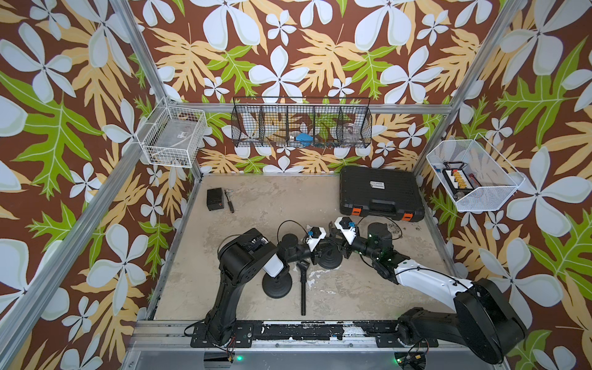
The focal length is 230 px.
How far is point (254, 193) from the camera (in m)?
1.16
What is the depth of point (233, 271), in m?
0.54
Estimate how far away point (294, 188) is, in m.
1.18
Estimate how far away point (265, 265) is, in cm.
58.0
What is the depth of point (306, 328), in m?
0.77
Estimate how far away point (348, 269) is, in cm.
90.4
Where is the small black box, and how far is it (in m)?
(215, 199), 1.077 m
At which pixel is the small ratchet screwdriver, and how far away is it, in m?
(227, 191), 1.135 m
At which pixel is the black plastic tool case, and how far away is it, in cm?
(376, 190), 107.6 cm
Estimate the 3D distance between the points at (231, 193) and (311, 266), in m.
0.55
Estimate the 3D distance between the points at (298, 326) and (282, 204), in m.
0.53
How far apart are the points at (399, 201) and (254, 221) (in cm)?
67.0
